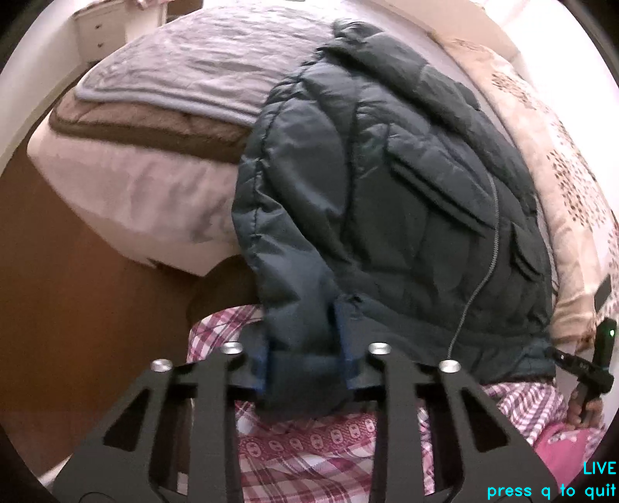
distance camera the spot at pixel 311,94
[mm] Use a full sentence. The spot at pixel 311,94 lies at roughly 159 mm from the camera.
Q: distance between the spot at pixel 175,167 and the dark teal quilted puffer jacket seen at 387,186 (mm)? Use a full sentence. The distance of the spot at pixel 175,167 from the dark teal quilted puffer jacket seen at 387,186 is about 165 mm.
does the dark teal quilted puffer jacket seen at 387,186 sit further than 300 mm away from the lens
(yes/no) No.
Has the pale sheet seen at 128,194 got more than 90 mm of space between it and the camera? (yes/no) Yes.
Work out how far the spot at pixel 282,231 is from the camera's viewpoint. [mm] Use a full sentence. From where the picture was taken, the spot at pixel 282,231 is about 114 mm away.
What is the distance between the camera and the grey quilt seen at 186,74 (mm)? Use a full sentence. From the viewpoint of this photo, the grey quilt seen at 186,74 is 168 mm away.
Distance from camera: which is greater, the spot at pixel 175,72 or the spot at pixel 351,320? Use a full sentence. In terms of distance to the camera, between the spot at pixel 175,72 and the spot at pixel 351,320 the larger belongs to the spot at pixel 175,72.
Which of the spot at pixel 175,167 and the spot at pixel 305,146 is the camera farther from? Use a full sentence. Of the pair the spot at pixel 175,167 and the spot at pixel 305,146, the one farther out is the spot at pixel 175,167.
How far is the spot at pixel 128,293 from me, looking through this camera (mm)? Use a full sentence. Seen from the camera, the spot at pixel 128,293 lies at a depth of 503 mm.
